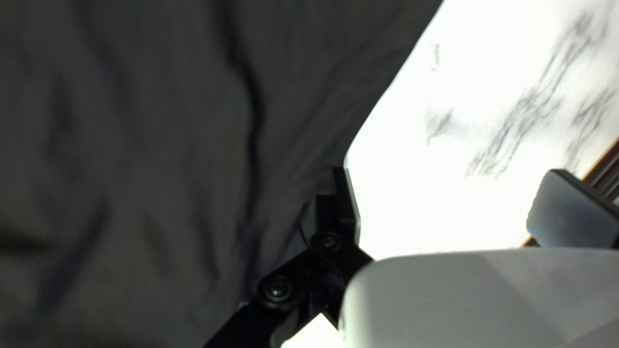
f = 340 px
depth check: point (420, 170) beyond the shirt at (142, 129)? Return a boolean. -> True
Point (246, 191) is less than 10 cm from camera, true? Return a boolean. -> False
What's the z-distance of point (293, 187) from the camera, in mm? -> Depth: 268 mm.
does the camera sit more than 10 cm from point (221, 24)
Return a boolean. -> True
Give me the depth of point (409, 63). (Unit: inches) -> Maybe 9.8 in.
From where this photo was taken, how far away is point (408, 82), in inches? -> It's about 10.0 in away.
